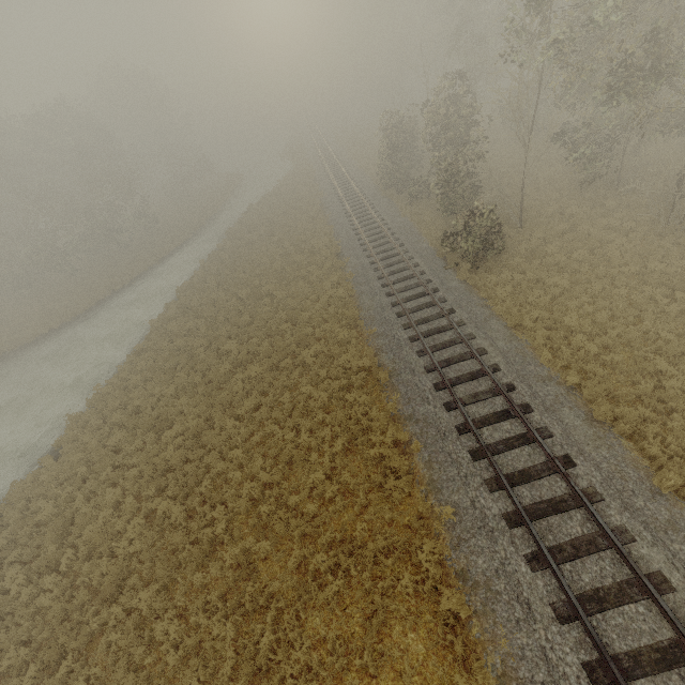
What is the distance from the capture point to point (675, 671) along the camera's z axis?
6.43 meters

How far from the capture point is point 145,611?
10234 millimetres

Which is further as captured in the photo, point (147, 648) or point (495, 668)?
point (147, 648)

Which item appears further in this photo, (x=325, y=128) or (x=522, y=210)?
(x=325, y=128)

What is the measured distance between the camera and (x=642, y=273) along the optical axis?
15.0 m

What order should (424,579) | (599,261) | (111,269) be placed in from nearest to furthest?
(424,579), (599,261), (111,269)

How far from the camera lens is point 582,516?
862 centimetres

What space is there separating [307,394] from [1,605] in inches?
492

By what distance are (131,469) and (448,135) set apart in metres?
25.4

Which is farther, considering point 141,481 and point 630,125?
point 630,125

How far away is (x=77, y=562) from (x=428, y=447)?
12901 millimetres

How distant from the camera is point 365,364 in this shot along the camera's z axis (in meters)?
15.3

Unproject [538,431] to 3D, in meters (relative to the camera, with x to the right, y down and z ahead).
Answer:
(5.99, 2.73, 10.45)

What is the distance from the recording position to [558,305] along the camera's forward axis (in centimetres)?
1481

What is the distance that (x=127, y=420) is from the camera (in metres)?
16.9

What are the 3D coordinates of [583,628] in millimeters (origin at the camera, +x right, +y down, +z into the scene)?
(5057, 5999, 7176)

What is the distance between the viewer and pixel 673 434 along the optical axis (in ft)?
31.6

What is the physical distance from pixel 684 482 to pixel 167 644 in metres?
14.1

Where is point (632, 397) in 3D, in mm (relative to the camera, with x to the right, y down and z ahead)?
(9252, 1762, 10945)

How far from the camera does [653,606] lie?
7.13 metres

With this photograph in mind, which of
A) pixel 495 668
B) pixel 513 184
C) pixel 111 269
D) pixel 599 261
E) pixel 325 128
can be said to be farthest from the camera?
pixel 325 128
